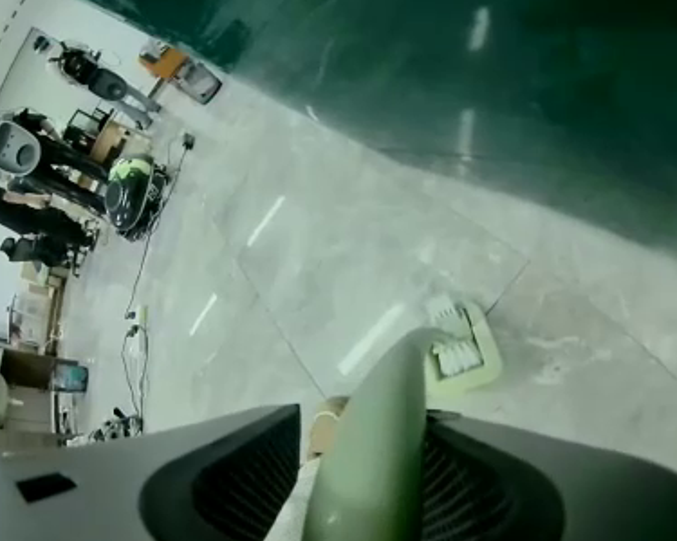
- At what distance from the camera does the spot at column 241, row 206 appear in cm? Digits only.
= 81.1
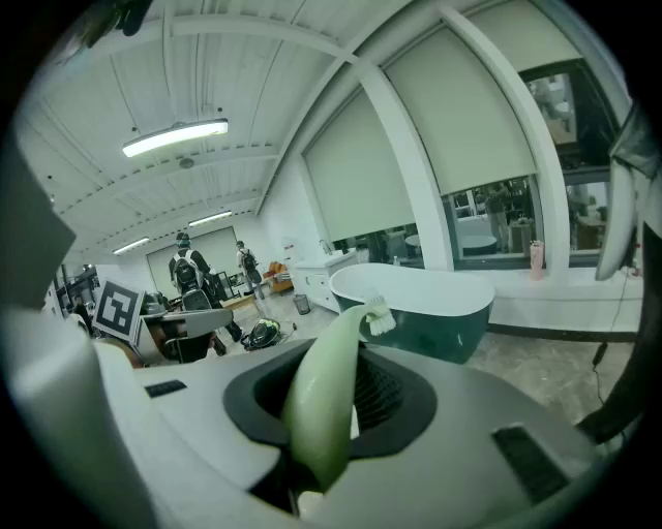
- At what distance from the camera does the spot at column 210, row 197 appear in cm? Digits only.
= 322.5
